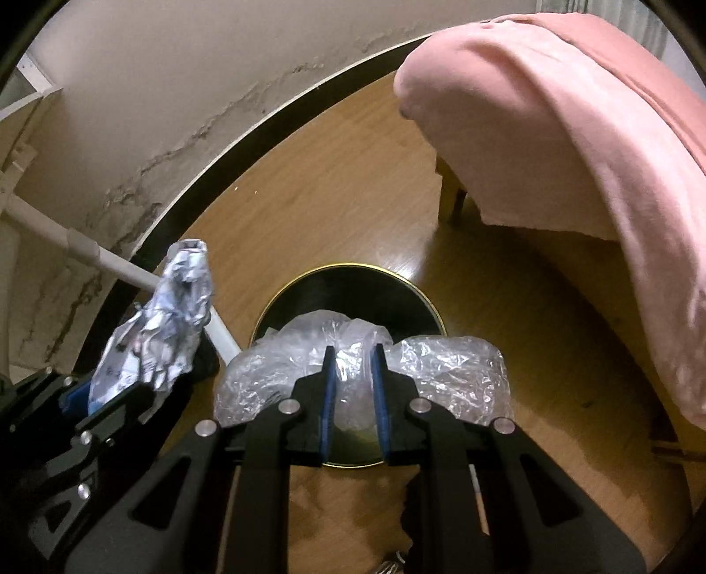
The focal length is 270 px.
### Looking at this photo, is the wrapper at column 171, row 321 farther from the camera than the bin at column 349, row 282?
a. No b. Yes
a

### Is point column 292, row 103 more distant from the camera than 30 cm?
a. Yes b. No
a

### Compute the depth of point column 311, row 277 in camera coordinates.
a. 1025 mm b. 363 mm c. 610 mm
b

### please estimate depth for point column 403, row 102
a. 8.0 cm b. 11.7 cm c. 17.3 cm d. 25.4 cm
d

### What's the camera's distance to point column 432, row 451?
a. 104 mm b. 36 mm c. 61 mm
c

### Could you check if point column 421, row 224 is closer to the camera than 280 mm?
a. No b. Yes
a

